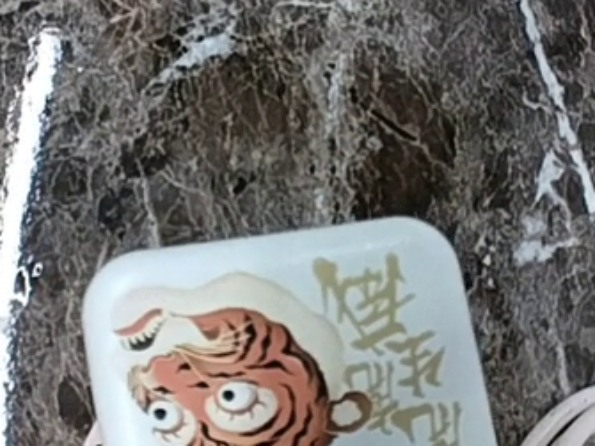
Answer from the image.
What is the depth value of the spot at pixel (192,146)? No need to be exact. Tell me briefly.
Its depth is about 18 centimeters.
Can you tell if the spot at pixel (377,420) is closer to the camera than the spot at pixel (6,87)?
Yep.
the spot at pixel (331,262) or the spot at pixel (82,32) nearer to camera
Tell me briefly.
The spot at pixel (331,262) is closest.
If I'm looking through this camera, how far away is the spot at pixel (70,164)? No need to be exact. Tell me briefly.
Close to 17 centimeters.
